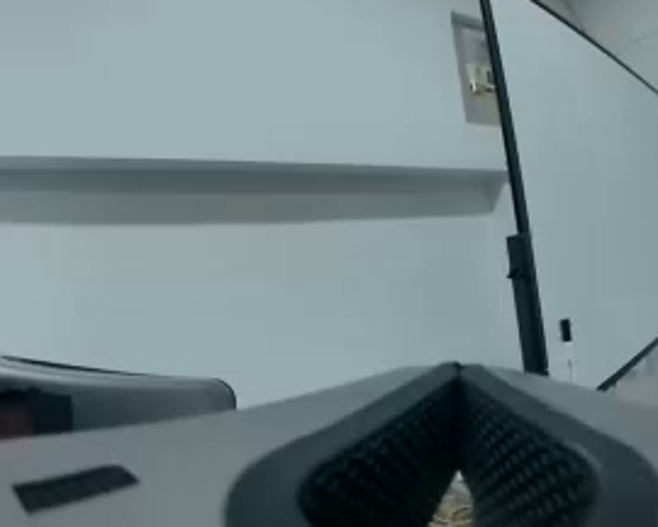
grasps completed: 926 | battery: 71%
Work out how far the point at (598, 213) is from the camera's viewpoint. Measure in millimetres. 619 millimetres.
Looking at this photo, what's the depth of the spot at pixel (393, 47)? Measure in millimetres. 1225 millimetres.
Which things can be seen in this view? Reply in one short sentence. There are two textured gripper fingers, a pale wall with a long ledge or recess, a thin dark post, and a grey object with a rounded corner.
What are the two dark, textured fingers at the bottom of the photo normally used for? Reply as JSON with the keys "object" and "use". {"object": "gripper fingers", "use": "grasping and holding things"}
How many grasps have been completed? 926 grasps
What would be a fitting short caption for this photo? Gripper facing a pale wall
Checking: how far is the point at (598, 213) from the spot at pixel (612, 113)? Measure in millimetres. 383 millimetres.
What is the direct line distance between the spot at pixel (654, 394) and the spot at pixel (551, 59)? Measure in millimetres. 1659 millimetres.
